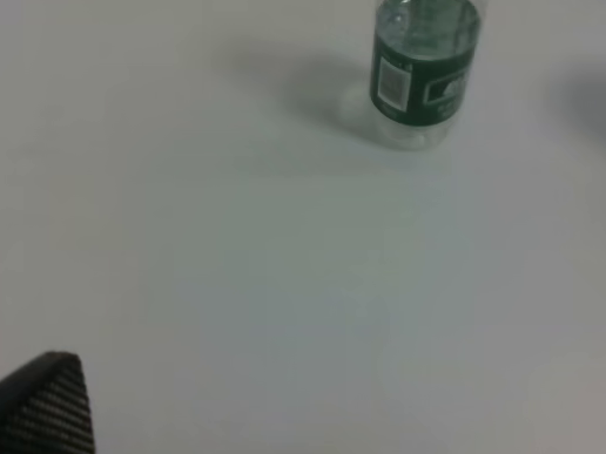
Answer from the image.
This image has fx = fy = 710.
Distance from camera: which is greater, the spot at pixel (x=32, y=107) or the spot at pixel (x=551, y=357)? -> The spot at pixel (x=32, y=107) is further away.
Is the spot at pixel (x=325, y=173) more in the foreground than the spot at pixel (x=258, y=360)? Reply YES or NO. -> NO
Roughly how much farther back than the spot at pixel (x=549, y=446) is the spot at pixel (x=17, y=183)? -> The gap is 8.6cm.
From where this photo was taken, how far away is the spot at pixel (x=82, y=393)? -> I'd estimate 12.4cm.
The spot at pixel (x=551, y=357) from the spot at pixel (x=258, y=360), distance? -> About 13.5cm.
